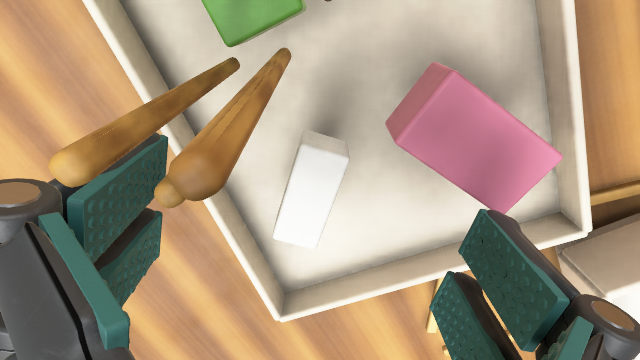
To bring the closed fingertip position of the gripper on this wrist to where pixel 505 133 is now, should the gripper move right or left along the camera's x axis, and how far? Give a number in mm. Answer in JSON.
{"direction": "right", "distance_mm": 73}

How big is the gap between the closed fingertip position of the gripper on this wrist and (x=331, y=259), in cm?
9.4

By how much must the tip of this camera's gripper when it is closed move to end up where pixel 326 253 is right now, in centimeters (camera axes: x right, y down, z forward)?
(0.6, 2.6, 8.7)

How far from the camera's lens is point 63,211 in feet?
0.271

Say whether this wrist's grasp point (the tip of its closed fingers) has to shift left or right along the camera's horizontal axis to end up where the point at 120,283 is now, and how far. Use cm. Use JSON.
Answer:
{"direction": "left", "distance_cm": 5.8}

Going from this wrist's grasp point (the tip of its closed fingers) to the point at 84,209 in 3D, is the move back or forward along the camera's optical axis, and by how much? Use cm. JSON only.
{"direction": "back", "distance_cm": 5.7}

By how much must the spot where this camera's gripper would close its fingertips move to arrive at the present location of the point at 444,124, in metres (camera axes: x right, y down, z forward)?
(0.049, -0.041, -0.001)

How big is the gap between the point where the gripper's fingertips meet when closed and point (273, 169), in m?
0.072

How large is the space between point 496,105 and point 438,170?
0.032 metres

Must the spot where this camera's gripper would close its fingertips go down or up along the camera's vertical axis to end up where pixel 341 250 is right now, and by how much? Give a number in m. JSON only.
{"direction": "down", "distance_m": 0.024}

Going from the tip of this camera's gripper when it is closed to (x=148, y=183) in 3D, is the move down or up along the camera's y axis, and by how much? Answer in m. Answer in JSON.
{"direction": "up", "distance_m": 0.019}

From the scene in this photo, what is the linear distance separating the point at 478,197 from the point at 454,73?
5.3 centimetres

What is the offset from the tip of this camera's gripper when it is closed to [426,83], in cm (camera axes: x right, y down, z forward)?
(4.4, -5.8, 0.7)

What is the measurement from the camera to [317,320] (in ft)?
0.861

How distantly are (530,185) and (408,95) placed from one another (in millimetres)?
62

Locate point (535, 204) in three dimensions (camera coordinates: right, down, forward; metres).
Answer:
(0.125, 0.014, 0.205)

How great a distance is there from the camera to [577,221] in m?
0.190

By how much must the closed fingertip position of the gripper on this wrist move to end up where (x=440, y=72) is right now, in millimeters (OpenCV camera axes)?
(48, -60, 0)

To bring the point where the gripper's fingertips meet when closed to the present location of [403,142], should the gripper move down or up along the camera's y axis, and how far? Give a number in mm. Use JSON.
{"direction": "up", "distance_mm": 34}

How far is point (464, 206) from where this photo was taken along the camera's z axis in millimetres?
206
